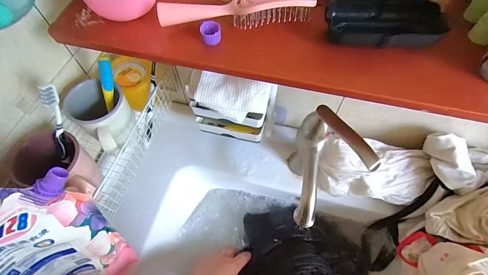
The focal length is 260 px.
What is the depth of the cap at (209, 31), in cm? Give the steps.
Edges: (210, 20), (210, 46)
Physical span ≈ 2.7 cm
Span in pixels = 46 − 20 = 26 px
Distance from the camera = focal length × physical span / span in pixels = 260 × 2.7 / 26 = 27.0 cm
